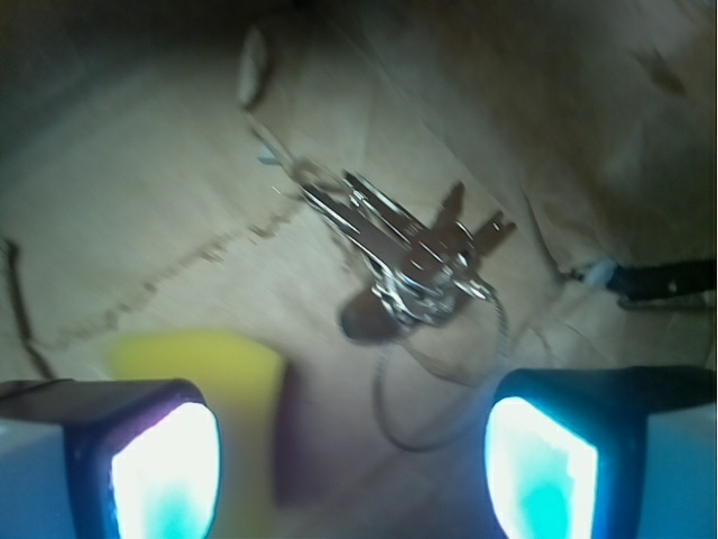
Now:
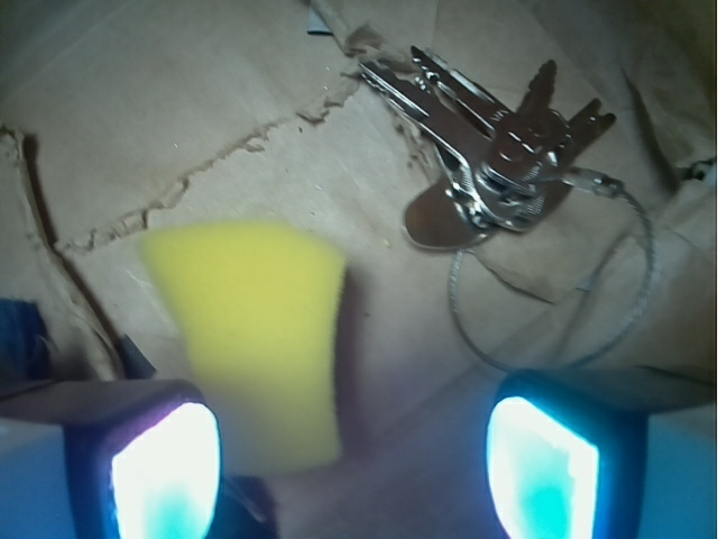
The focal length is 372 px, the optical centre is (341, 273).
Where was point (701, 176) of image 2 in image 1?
[581, 278]
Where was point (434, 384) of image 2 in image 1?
[370, 464]
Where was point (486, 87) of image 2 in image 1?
[405, 205]
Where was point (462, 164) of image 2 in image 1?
[385, 270]
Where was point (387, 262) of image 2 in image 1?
[326, 354]
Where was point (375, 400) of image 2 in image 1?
[317, 481]
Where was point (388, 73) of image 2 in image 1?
[324, 195]
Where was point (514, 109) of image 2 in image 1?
[427, 223]
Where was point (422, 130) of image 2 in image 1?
[352, 242]
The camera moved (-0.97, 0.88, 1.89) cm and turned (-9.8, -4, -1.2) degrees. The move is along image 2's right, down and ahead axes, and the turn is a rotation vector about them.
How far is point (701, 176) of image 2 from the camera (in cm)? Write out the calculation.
Match in image 1: (581, 278)
Lens distortion: too large to triangulate
Estimated depth ~ 8.2 cm
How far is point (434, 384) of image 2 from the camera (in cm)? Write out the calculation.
Match in image 1: (370, 464)
Lens distortion: small
With the camera's turn undone = (370, 464) rotated by (9.8, 4, 1.2) degrees = (390, 391)
Disparity in x = 390 - 434 = -44 px
Pixels from centre = 390 - 341 = 49 px
Depth = (focal length * move right - pixels from centre * move ahead) / disparity = (372 * (-0.97) - 49 * 1.89) / (-44) = (-360.84 - 92.61) / (-44) = -453.45 / (-44) = 10.3 cm
